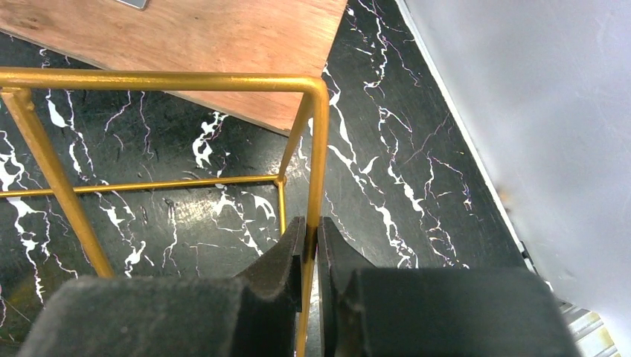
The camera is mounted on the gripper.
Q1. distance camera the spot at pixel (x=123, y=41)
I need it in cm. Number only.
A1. 28.0

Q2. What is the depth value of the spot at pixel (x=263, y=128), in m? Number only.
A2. 0.302

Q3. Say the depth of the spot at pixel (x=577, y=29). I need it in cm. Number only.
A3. 22.3

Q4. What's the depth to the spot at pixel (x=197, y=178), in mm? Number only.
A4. 286

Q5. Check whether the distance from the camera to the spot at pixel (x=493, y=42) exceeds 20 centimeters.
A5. yep

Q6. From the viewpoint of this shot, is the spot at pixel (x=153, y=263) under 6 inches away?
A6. nope

